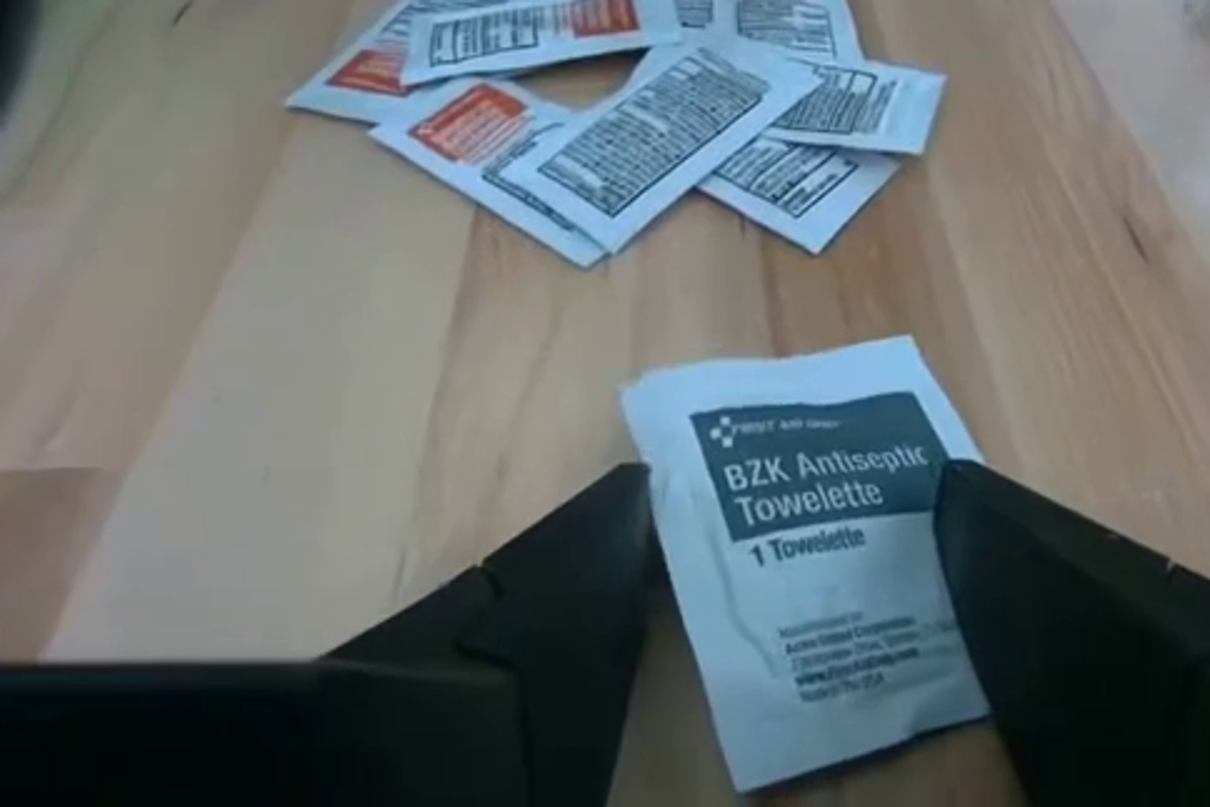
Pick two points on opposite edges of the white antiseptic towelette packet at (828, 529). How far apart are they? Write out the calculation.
Physical size ≈ 5.7 cm
Opposite edges: (781, 359), (888, 747)
Size in the image = √((888 − 781)² + (747 − 359)²) = 402 px
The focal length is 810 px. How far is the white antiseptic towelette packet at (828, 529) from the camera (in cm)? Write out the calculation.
Depth = focal length × physical size ÷ size in the image = 810 × 5.7 ÷ 402 = 11.5 cm
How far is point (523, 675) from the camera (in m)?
0.06
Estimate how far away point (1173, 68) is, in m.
0.18
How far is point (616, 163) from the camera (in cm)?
15.4
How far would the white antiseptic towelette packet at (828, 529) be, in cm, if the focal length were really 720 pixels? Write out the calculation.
Depth = focal length × physical size ÷ size in the image = 720 × 5.7 ÷ 402 = 10.2 cm
